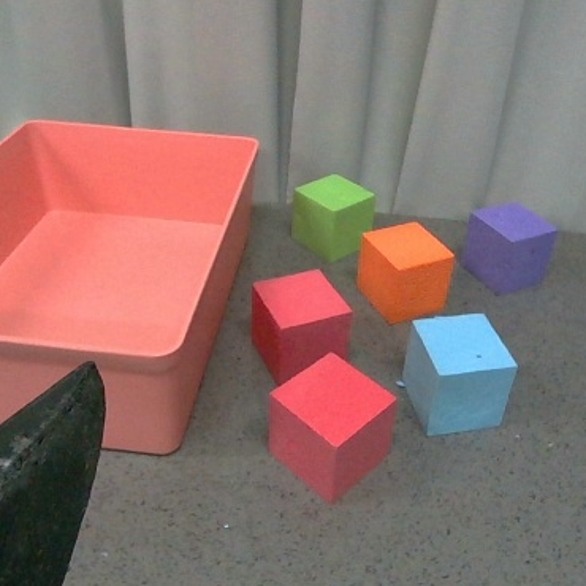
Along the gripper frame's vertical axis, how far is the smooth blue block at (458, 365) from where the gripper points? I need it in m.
0.204 metres down
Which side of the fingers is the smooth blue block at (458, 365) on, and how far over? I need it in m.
0.096 metres right
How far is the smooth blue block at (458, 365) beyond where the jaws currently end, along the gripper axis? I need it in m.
0.263 metres
